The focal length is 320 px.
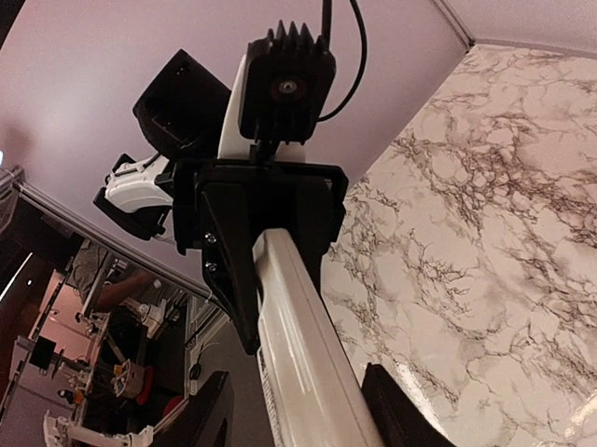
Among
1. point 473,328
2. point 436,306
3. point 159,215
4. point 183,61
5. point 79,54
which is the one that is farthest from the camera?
point 79,54

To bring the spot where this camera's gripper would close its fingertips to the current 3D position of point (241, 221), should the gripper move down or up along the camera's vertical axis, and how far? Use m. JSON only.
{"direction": "up", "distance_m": 0.051}

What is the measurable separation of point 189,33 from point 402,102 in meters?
0.54

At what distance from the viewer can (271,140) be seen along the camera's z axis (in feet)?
0.48

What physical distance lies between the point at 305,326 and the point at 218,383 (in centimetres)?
3.5

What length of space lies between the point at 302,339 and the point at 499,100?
24.96 inches

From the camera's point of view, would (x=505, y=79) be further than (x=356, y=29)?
No

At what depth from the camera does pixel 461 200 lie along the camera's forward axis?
484 millimetres

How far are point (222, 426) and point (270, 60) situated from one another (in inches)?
4.93

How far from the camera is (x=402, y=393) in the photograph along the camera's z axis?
0.240 ft

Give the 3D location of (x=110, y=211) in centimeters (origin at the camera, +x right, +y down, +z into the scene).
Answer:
(-27.7, -1.4, 44.0)

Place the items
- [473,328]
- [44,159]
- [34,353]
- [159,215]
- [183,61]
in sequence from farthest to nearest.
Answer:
[34,353] > [44,159] > [159,215] > [473,328] > [183,61]

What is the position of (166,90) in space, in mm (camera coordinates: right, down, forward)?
(-85, -89, 196)

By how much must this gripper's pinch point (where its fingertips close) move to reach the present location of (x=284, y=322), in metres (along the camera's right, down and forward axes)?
(-0.004, -0.017, 0.011)

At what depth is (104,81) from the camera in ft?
1.94

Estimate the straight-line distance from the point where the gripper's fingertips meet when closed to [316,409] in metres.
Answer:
0.02

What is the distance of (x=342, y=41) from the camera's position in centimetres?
66.2

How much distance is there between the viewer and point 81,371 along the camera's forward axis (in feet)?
8.06

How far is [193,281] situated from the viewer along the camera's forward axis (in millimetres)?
869

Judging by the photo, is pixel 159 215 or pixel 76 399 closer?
pixel 159 215

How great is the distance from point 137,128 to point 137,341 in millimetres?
3256

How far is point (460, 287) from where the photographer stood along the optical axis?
409 mm

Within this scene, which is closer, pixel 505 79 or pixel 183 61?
pixel 183 61

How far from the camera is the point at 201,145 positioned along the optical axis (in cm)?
22.6

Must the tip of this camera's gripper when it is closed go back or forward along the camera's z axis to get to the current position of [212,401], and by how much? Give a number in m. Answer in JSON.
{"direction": "back", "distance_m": 0.023}

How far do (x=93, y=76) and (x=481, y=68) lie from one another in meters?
0.88

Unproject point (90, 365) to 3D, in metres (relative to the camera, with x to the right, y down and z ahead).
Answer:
(-2.083, 1.497, 2.652)
